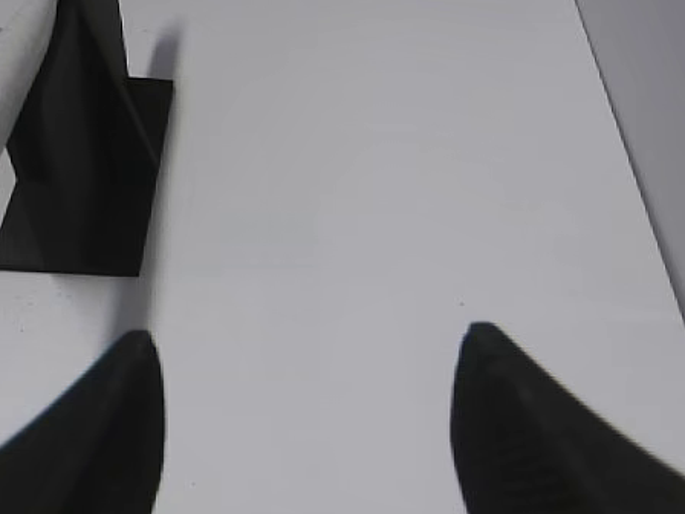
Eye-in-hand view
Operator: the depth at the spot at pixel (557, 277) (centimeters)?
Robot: 44 cm
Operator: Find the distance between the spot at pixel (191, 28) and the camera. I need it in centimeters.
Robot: 54 cm
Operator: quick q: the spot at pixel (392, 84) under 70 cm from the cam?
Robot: yes
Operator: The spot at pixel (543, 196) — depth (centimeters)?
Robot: 48 cm
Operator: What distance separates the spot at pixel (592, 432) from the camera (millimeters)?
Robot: 87 mm
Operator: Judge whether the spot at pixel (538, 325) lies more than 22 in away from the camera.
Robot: no
